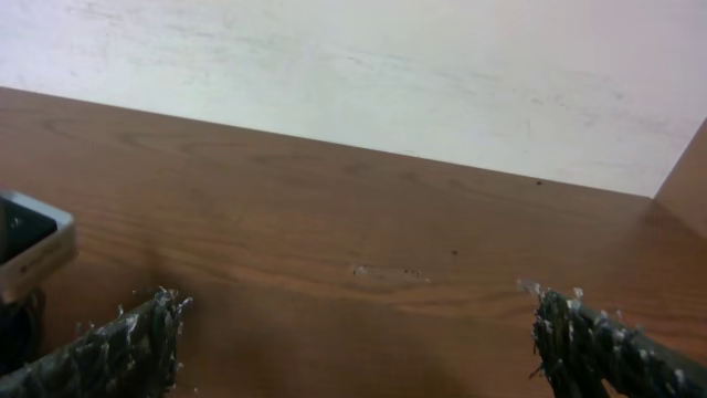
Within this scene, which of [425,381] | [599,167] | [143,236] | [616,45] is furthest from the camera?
[599,167]

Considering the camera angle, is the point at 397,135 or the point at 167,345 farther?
the point at 397,135

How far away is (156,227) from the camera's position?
1.180ft

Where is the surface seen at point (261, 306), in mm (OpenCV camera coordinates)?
(-74, 91, 299)

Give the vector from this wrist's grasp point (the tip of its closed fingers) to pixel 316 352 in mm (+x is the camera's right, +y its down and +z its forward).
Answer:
(-25, 83, 177)

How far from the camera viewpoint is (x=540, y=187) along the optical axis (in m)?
0.593

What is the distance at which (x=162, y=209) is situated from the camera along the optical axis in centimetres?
38.6

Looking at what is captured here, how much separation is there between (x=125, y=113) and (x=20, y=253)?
0.506m

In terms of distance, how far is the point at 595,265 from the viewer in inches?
16.87

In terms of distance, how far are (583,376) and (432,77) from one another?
52.5 cm

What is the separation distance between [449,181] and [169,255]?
40.1 cm

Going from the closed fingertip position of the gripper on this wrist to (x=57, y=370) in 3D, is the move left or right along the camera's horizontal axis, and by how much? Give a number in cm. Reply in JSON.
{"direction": "left", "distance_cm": 5.2}

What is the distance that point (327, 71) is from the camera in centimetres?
54.9

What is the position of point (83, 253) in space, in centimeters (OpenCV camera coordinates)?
(-23.7, 5.0, 31.5)

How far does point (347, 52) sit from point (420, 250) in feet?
1.043

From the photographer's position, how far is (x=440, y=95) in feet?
1.833

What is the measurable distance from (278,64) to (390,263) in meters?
0.357

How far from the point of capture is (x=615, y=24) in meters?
0.501

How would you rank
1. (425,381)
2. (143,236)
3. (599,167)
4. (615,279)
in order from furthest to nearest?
(599,167), (615,279), (143,236), (425,381)

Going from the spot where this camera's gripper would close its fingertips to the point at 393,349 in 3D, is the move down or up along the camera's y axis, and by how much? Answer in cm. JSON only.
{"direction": "down", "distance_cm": 8.6}

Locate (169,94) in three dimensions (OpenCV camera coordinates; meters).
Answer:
(-0.293, -0.167, 0.577)

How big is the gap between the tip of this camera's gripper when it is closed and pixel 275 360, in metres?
0.193

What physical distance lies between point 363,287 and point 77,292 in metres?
0.236

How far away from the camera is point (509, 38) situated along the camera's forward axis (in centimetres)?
51.5

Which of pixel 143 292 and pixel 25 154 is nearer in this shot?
pixel 143 292

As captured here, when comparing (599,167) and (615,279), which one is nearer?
(615,279)

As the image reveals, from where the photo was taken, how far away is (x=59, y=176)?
405 mm
